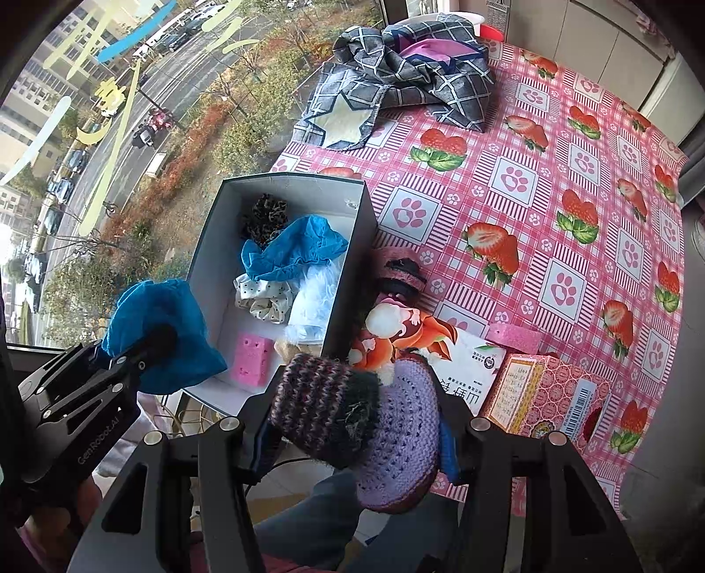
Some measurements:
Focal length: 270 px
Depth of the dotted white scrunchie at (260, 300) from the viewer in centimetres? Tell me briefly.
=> About 35 cm.
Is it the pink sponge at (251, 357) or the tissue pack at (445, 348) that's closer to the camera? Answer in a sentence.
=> The tissue pack is nearer the lens.
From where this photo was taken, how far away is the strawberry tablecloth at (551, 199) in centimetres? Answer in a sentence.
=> I'd estimate 31 cm.
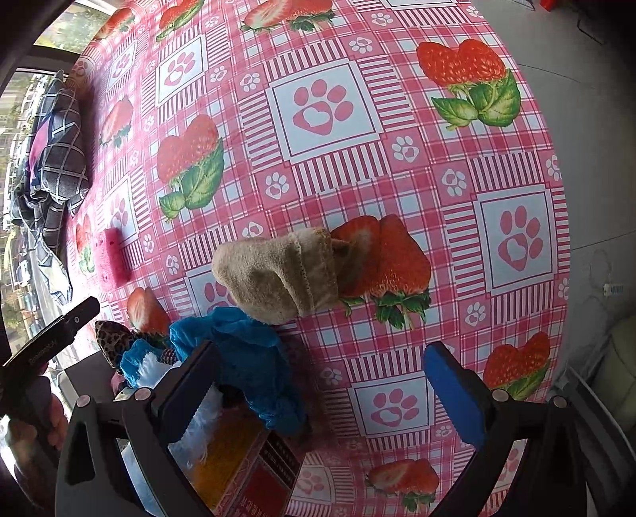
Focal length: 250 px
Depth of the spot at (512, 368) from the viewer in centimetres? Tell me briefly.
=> About 16 cm.
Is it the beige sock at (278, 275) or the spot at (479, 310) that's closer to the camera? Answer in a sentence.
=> The beige sock at (278, 275) is nearer the lens.
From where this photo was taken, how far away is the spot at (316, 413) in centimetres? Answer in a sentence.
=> I'd estimate 20 cm.
